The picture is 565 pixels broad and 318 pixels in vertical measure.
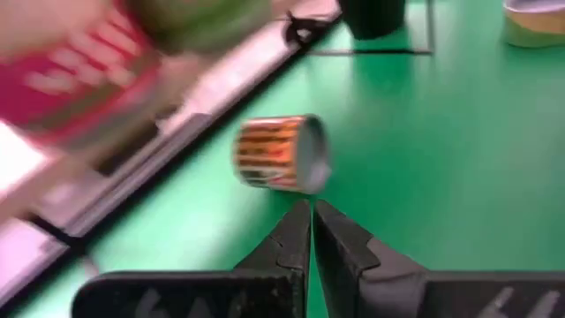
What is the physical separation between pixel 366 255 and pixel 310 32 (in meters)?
0.474

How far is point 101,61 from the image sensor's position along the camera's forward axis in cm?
10.1

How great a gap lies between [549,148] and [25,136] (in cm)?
28.5

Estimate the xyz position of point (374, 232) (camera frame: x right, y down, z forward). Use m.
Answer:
(0.061, 0.048, 0.193)

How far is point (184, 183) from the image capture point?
31.8 cm

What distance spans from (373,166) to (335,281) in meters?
0.175

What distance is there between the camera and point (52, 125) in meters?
0.100

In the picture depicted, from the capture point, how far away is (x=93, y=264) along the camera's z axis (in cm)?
27.3

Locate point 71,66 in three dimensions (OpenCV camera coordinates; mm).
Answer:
(-72, -32, 95)

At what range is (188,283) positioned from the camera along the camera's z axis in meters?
0.035

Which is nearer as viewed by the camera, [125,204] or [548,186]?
[548,186]

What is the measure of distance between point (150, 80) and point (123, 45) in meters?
0.016

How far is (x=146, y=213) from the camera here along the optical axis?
30.4 cm

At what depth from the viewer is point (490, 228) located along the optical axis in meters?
0.167

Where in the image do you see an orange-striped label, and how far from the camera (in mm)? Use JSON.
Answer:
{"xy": [282, 152], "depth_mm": 204}

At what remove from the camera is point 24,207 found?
0.325ft

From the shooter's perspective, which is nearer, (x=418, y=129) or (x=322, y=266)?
(x=322, y=266)

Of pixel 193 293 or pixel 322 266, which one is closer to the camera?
pixel 193 293
